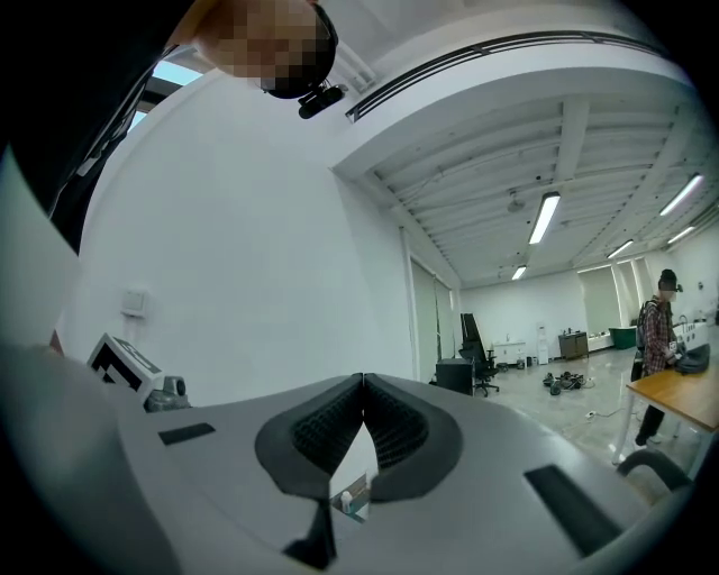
<question>Checking: how far is the surface at <449, 367> from my camera right now?
a. 1.7 metres
b. 0.8 metres</question>
<answer>a</answer>
<question>Is the surface at <470, 348> out past 3 metres from the camera?
a. Yes
b. No</question>
<answer>a</answer>
<question>Depth of the surface at <397, 288> from the viewer?
a. 1.1 metres
b. 0.7 metres
c. 2.4 metres
d. 1.6 metres</question>
<answer>d</answer>
<question>Tell me how far into the scene the surface at <425, 234> sits, measured from the camera.
a. 2.4 metres
b. 4.1 metres</question>
<answer>a</answer>
<question>which of the surface at <394, 225> and the surface at <338, 277> does the camera see from farther away
a. the surface at <394, 225>
b. the surface at <338, 277></question>
<answer>a</answer>
<question>The surface at <444, 274> is how far from the camera?
a. 8.2 metres
b. 3.7 metres
c. 2.5 metres
d. 5.5 metres</question>
<answer>b</answer>
